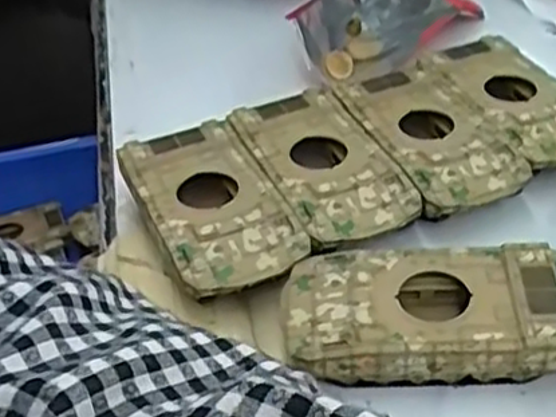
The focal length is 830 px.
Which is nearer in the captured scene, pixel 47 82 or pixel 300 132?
pixel 300 132

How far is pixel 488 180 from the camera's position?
33.3 cm

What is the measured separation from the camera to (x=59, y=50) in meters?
0.908

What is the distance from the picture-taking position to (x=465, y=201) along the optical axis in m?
0.326

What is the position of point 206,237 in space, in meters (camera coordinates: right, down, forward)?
(-0.026, 0.011, 0.311)

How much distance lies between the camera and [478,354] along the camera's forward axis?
262 millimetres

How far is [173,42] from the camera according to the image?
1.624ft

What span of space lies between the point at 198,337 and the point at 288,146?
135 mm

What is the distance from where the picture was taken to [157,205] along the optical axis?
329mm

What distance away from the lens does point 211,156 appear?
0.351 meters

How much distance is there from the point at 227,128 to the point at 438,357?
150 mm

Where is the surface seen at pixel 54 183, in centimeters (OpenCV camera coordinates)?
(-18.2, -2.0, 69.4)

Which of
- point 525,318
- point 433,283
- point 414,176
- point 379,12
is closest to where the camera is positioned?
point 525,318

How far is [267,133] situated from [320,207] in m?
0.055

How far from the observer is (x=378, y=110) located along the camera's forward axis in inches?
14.67

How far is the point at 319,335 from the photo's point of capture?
27.5cm

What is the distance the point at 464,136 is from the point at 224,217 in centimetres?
11.1

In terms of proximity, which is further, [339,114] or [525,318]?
[339,114]

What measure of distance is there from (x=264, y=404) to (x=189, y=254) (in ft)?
0.458

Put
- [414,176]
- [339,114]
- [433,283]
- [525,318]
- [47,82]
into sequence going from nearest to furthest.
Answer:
[525,318] → [433,283] → [414,176] → [339,114] → [47,82]

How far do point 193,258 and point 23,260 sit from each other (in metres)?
0.059

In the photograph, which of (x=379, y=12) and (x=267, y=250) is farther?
(x=379, y=12)

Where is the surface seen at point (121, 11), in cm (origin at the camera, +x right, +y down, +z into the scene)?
(-9.6, -12.2, 52.4)
